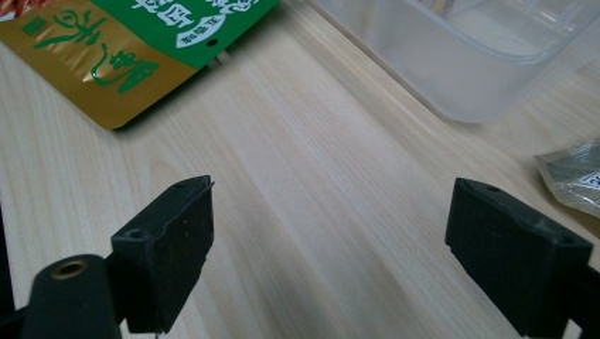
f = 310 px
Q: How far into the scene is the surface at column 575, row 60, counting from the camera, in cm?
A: 18.7cm
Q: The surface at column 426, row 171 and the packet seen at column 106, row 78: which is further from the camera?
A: the packet seen at column 106, row 78
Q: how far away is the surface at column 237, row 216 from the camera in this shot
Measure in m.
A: 0.141m
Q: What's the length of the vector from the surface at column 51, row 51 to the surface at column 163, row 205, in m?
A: 0.193m
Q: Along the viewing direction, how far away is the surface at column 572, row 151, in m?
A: 0.154m
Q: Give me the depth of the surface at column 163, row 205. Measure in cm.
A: 7.4cm
